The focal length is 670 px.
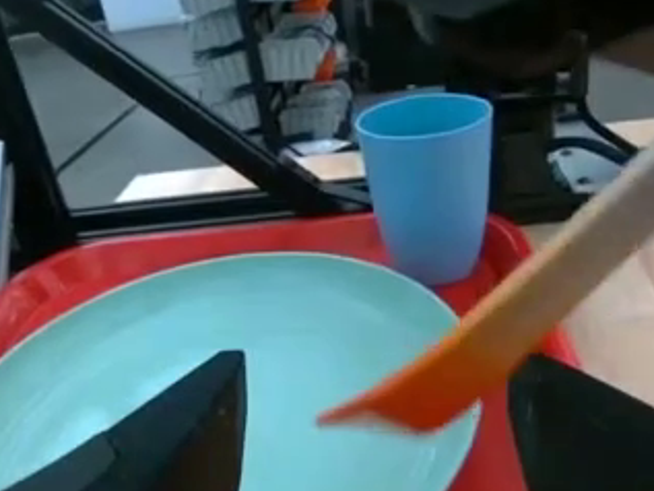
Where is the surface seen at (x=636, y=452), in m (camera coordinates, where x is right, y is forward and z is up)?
(0.033, 0.071, -0.022)

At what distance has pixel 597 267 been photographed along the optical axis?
0.200 feet

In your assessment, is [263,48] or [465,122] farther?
[263,48]

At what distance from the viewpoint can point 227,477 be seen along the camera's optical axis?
0.295 feet

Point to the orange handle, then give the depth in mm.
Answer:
(475,359), 70 mm

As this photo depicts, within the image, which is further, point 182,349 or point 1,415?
point 182,349

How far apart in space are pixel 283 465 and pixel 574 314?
0.567 feet

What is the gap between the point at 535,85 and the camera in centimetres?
44.1

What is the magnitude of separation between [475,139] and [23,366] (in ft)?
0.869

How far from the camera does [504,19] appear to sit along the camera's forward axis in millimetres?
81

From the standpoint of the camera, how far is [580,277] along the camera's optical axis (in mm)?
62

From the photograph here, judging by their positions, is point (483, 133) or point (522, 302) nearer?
point (522, 302)

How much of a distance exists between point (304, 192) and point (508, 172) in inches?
5.43

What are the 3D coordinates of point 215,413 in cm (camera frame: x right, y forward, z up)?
(-1.4, 8.3, -2.1)

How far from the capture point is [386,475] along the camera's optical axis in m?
0.270

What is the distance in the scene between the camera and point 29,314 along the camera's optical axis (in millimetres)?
439

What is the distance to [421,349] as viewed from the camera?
1.034 ft

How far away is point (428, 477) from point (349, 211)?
9.67 inches
